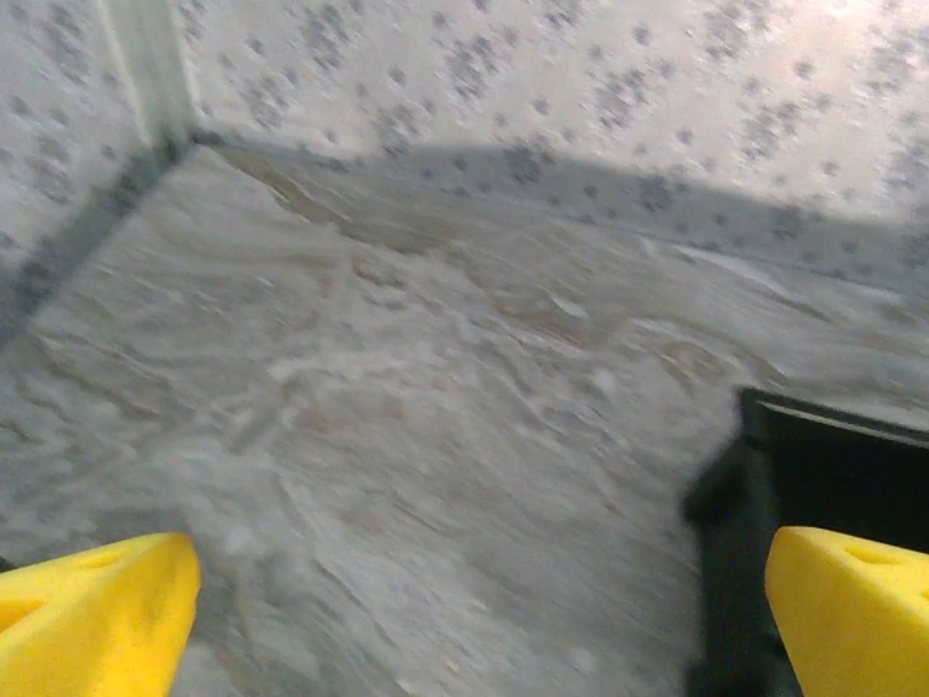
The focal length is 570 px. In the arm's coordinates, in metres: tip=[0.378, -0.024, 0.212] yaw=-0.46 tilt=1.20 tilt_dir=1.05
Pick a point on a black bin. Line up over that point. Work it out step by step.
Black bin: at (828, 479)
Going straight down, the gripper lands: below the image
Offset right in the image ≈ 0.205 m
Offset up in the image ≈ 0.114 m
Image right, in the arm's axes = (cos(yaw), sin(yaw)) = (cos(-0.46), sin(-0.46)) = (0.896, -0.444)
Image up, in the arm's axes = (-sin(yaw), cos(yaw)) = (0.444, 0.896)
Move = offset right × image right + offset up × image up = 0.205 × (0.896, -0.444) + 0.114 × (0.444, 0.896) = (0.234, 0.011) m
New position = tip + move = (0.378, -0.024) + (0.234, 0.011) = (0.612, -0.013) m
Length of the move = √(0.234² + 0.011²) = 0.234 m
Already lined up (within 0.02 m)? 0.234 ≥ 0.02, so no
